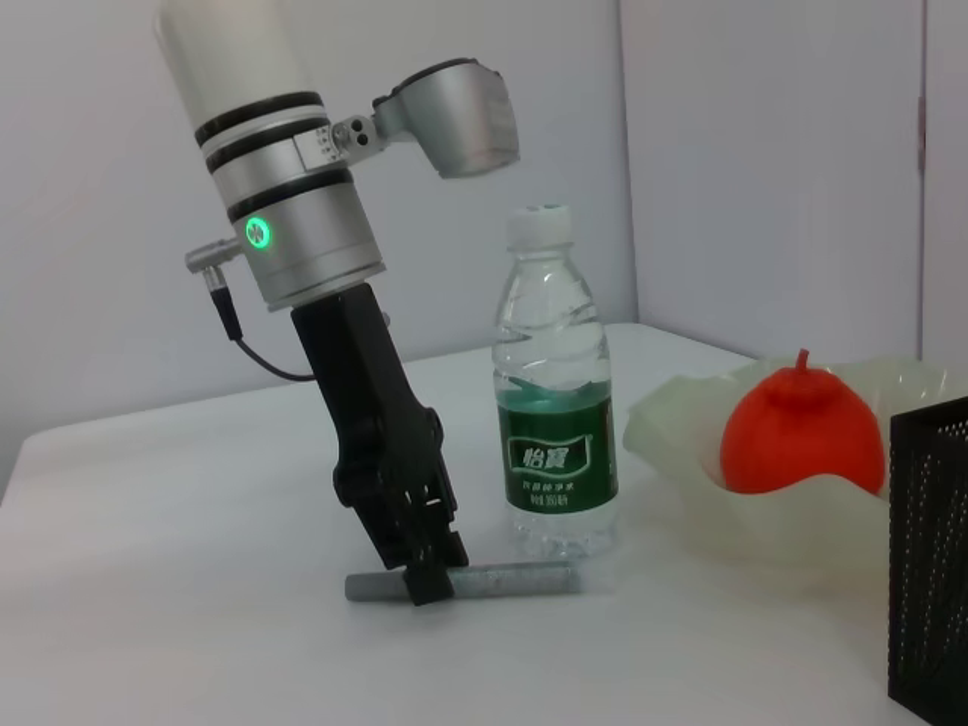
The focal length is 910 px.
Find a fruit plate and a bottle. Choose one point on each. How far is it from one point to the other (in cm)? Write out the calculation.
Fruit plate: at (825, 522), depth ~ 40.3 cm
Bottle: at (552, 366), depth ~ 44.2 cm
Offset in the image plane ~ 13.5 cm
Depth offset = 44.2 - 40.3 = 3.9 cm
Straight-line distance = sqrt(offset in the image plane**2 + depth offset**2) = sqrt(13.5**2 + 3.9**2) = 14.1 cm
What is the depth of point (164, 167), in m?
0.804
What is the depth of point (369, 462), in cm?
40.3
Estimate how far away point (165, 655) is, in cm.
42.4
